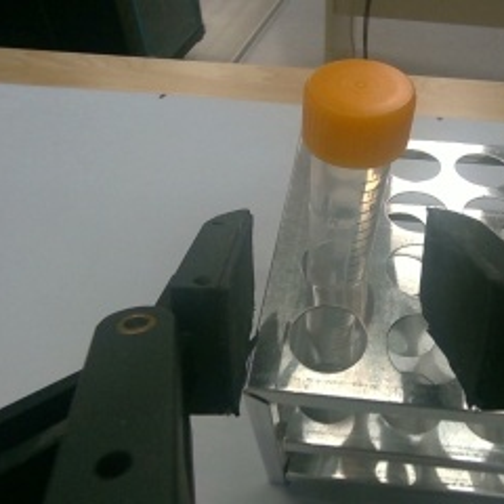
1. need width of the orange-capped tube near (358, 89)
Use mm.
20 mm
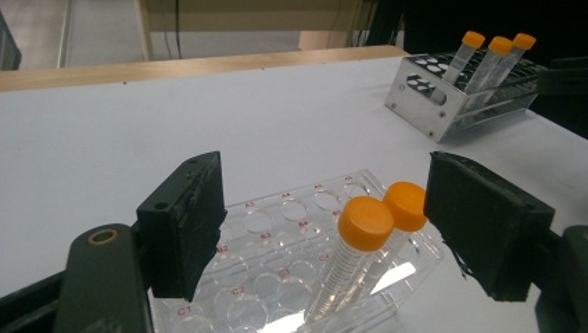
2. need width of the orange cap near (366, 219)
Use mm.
20 mm
